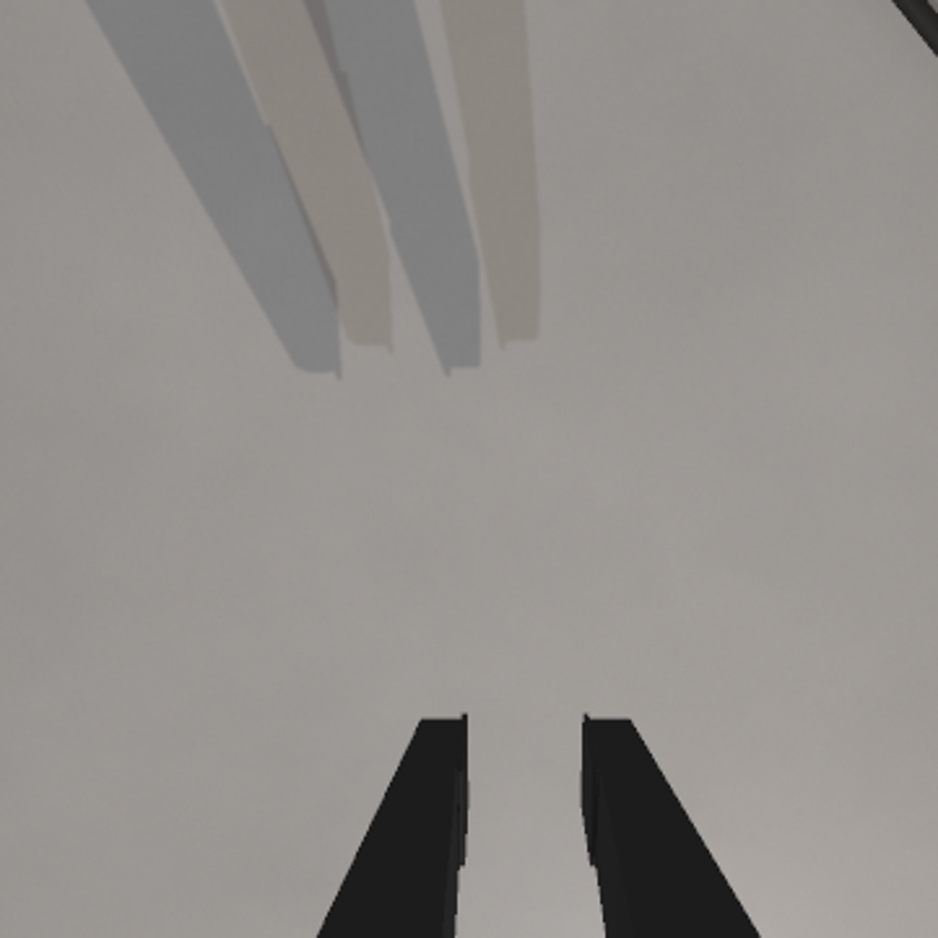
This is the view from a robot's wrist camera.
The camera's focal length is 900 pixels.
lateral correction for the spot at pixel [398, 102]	left: 0.021 m
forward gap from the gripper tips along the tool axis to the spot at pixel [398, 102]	0.041 m
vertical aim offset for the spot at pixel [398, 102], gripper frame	up: 0.097 m
